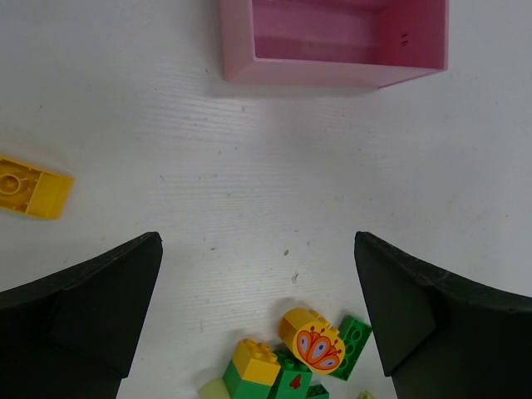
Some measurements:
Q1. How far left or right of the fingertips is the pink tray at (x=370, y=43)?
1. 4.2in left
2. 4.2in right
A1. 2

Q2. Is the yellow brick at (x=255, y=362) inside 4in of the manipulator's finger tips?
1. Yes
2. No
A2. 2

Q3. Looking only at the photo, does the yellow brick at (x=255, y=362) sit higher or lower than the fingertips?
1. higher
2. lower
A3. 2

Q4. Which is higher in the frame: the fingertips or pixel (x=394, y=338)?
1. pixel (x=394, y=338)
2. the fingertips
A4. 2

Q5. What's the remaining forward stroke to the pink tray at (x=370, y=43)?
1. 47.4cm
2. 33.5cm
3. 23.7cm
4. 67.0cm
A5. 3

